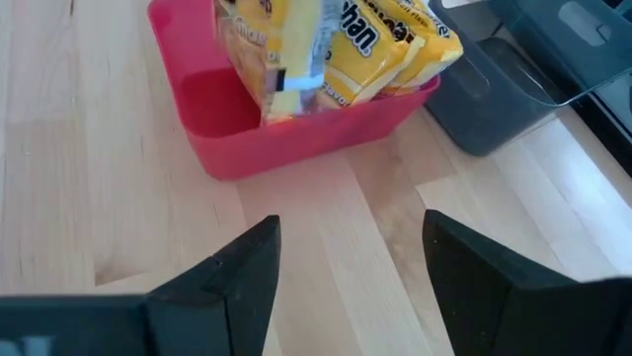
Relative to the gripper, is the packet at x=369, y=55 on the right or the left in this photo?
right
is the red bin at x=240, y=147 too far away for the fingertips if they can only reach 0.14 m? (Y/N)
N
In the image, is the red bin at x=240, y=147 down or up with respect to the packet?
down
